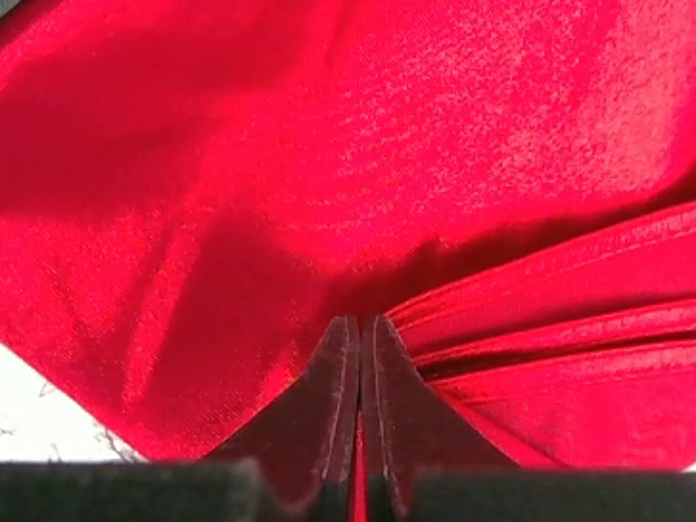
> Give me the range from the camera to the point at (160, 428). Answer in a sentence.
The distance from the camera to the point at (160, 428) comes out to 16.3 cm.
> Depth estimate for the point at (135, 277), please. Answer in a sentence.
From the look of it, the point at (135, 277) is 15.1 cm from the camera.
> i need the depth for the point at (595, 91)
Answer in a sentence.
The camera is separated from the point at (595, 91) by 16.8 cm.
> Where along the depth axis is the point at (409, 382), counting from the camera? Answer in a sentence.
From the lens, the point at (409, 382) is about 10.7 cm away.
